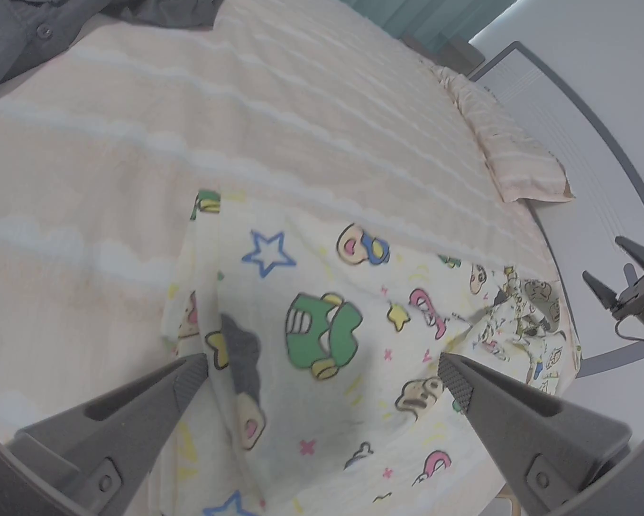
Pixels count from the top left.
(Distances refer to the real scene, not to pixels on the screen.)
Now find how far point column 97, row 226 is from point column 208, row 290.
around 66 mm

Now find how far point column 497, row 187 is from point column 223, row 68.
around 694 mm

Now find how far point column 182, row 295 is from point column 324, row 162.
around 153 mm

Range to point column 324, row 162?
around 201 mm

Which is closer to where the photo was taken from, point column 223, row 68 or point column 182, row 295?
point column 182, row 295

